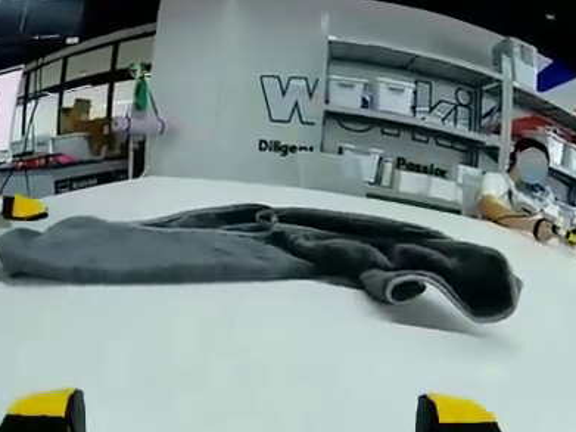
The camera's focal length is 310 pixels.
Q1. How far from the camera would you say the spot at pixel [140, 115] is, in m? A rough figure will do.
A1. 2.38 m

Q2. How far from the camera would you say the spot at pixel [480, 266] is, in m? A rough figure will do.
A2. 0.28 m

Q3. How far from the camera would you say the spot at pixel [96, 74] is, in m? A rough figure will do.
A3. 3.42 m

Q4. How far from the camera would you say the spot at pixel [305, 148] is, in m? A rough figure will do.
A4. 2.86 m

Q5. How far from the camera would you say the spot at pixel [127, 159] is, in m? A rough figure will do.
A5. 2.63 m

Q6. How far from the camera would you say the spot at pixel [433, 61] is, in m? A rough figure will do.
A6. 2.07 m

